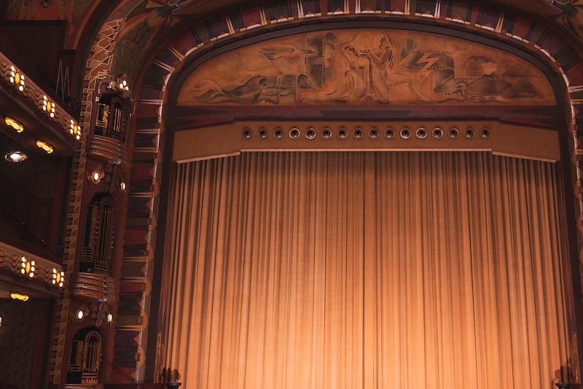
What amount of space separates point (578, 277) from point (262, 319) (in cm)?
839

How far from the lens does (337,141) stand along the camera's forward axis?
1814 cm

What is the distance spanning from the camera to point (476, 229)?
1895 cm

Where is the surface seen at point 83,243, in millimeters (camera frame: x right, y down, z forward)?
(-4412, 1075, 15520)

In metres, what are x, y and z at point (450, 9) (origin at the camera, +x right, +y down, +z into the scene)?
(4.15, -4.79, 17.86)

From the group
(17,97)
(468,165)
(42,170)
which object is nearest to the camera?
(17,97)

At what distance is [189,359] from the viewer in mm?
18978

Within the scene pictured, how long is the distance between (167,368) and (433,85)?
974cm

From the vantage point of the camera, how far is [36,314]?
1499 centimetres

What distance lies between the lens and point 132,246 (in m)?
16.8

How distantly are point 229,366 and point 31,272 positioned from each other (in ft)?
22.8

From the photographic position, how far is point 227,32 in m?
18.5

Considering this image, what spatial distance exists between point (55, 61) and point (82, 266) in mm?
4475

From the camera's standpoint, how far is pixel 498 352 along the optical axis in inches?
714

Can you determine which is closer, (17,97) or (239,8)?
(17,97)

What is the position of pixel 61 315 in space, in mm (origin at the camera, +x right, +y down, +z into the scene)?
(-4724, 2526, 15017)

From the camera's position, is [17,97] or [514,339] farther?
[514,339]

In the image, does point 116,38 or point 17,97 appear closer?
point 17,97

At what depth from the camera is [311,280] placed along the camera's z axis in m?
19.4

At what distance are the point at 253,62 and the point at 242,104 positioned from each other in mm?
1223

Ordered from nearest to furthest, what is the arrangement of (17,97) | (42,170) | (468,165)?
(17,97) → (42,170) → (468,165)

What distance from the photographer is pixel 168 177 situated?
1819 cm

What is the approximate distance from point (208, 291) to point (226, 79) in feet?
19.0
